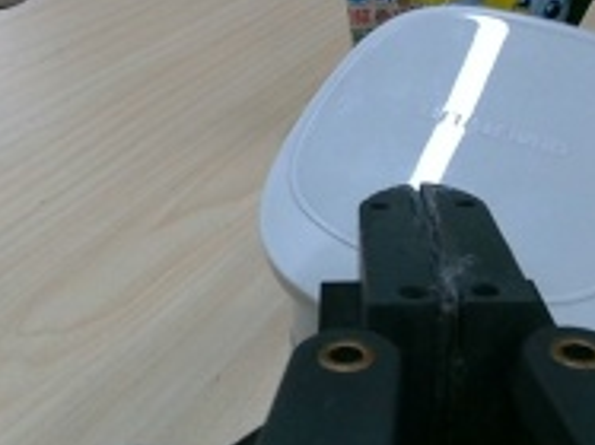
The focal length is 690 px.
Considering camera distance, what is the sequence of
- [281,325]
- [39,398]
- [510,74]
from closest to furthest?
[510,74], [39,398], [281,325]

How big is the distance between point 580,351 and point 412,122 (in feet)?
0.260

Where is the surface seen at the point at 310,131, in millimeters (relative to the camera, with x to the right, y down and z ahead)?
(3, -19, 142)

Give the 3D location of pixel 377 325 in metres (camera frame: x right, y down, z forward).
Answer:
(0.009, 0.012, 0.080)

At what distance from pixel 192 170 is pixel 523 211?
0.229 m

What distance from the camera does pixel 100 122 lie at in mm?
355

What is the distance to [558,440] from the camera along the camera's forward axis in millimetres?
62

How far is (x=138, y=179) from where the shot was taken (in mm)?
321

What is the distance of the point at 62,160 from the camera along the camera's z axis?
0.332 metres

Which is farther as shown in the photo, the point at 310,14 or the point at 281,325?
the point at 310,14

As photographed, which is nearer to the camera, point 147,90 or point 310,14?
point 147,90

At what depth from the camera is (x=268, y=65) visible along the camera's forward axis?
40.2cm

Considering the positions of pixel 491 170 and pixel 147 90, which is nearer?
pixel 491 170

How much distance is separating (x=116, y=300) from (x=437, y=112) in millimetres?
165

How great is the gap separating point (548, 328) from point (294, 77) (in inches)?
13.06

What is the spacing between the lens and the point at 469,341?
7.8cm

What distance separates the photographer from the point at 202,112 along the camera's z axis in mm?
362

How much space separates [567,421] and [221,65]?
0.363 metres

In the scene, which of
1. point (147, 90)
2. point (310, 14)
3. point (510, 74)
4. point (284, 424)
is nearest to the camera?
point (284, 424)

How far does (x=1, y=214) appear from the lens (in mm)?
303

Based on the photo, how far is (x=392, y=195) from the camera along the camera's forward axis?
0.379 feet

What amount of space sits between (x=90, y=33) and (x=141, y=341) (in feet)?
0.803

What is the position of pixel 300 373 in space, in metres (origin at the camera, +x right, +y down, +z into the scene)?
(0.001, 0.015, 0.070)
